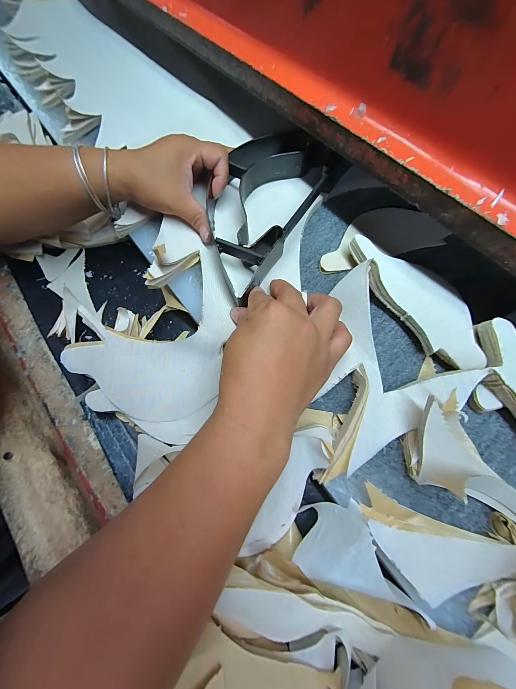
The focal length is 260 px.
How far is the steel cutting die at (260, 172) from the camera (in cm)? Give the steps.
Edges: (320, 144), (228, 290)
Actual size ≈ 19.3 cm
Apparent size = √((320 − 228)² + (290 − 144)²) = 173 px
Depth = focal length × actual size / apparent size = 260 × 19.3 / 173 = 29.0 cm
